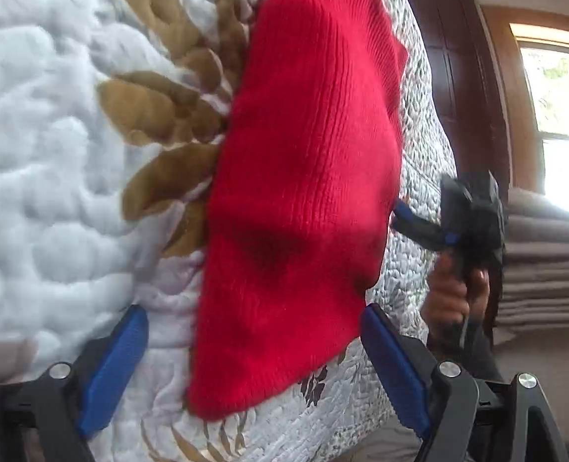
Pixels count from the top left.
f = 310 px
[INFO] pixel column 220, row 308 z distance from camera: 0.116 m.
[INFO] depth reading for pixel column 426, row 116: 0.412 m.
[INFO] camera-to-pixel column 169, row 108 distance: 0.095 m.
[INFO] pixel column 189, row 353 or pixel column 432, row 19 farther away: Pixel column 432, row 19.
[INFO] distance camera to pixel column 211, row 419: 0.124 m.
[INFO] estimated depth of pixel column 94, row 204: 0.077 m.
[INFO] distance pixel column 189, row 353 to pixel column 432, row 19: 1.502 m.
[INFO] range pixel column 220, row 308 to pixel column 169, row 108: 0.079 m.
